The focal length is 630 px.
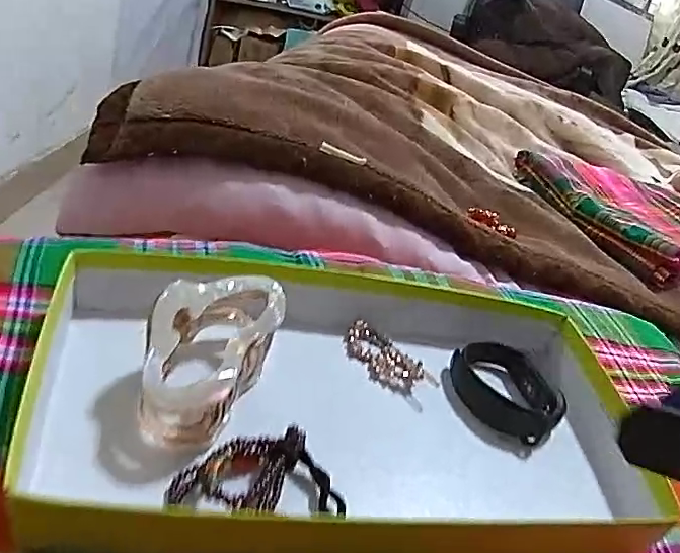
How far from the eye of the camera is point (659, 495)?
0.256 m

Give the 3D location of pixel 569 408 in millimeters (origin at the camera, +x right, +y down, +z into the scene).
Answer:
(131, 68, 332)

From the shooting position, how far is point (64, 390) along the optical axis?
0.247 m

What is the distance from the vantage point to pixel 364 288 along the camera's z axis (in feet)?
1.082

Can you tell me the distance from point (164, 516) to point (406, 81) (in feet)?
2.629

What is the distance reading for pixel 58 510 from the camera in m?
0.167

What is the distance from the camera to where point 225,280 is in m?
0.282

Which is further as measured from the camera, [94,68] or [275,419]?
[94,68]

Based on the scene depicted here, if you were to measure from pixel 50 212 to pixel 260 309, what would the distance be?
1.296 meters

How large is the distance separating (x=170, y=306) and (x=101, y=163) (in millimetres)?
318

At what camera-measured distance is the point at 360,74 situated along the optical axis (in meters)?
0.805

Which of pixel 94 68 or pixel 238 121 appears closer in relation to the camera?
pixel 238 121

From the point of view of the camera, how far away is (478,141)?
86.6 cm

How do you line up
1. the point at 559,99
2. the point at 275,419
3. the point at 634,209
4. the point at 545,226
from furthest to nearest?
the point at 559,99
the point at 634,209
the point at 545,226
the point at 275,419

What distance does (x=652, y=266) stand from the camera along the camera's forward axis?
680 millimetres

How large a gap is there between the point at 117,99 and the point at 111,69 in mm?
1262

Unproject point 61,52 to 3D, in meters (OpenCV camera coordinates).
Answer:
(-0.640, -0.587, 1.350)
